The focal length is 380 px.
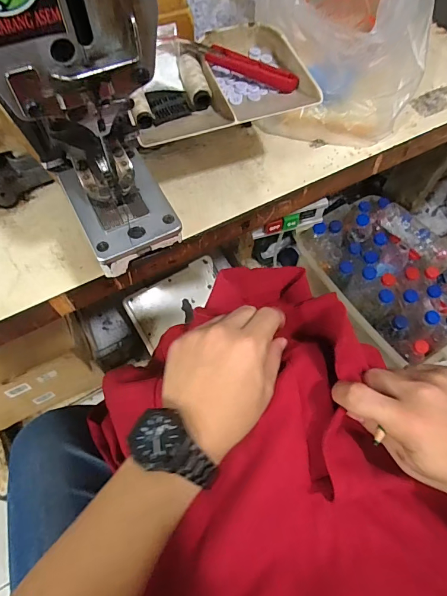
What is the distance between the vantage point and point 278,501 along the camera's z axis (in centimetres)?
34.0

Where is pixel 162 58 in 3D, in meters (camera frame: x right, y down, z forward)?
(-0.054, -0.213, 0.342)

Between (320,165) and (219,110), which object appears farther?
(320,165)

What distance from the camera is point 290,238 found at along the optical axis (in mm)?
1149

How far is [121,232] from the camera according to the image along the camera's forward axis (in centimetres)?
24.1

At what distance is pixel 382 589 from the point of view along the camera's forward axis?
31.3cm

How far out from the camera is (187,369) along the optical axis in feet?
0.967

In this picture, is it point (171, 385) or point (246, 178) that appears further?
point (246, 178)

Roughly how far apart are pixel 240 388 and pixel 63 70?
21.6cm

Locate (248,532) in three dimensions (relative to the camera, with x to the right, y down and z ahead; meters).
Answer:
(0.022, 0.206, 0.336)

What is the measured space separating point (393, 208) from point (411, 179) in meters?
0.146

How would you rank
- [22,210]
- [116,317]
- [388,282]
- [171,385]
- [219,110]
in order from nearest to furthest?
[171,385]
[219,110]
[22,210]
[388,282]
[116,317]

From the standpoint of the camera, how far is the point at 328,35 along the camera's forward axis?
14.01 inches

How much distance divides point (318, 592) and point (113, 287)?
323mm

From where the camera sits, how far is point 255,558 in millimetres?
331

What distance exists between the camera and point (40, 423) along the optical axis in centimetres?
47.6

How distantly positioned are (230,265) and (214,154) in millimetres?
808

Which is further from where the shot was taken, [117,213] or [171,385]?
[171,385]

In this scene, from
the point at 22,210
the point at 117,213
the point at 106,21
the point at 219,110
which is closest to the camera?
the point at 106,21

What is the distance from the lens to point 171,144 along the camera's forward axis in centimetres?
43.0

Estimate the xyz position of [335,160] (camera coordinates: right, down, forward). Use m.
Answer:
(0.123, -0.151, 0.421)

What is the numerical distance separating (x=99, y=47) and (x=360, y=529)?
1.274 feet

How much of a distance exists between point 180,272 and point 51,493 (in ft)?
2.235
